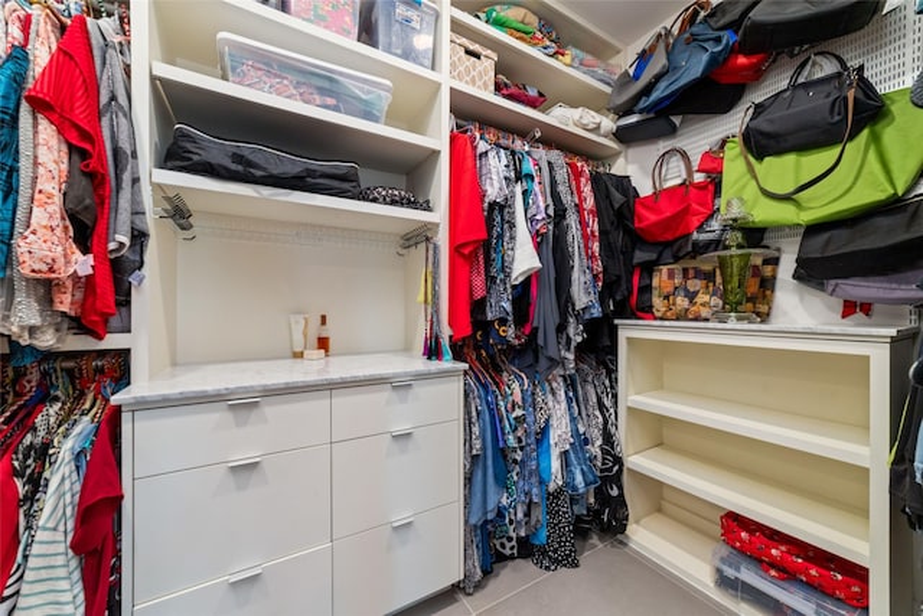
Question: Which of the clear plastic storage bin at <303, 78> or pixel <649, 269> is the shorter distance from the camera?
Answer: clear plastic storage bin at <303, 78>

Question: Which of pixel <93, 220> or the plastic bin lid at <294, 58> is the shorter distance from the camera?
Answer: pixel <93, 220>

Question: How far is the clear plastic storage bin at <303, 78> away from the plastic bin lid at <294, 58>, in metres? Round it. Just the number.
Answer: 0.05

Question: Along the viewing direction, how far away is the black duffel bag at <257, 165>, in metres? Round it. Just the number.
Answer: 0.91

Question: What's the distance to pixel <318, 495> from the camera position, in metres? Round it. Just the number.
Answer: 0.90

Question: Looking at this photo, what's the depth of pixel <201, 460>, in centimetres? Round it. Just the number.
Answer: 80

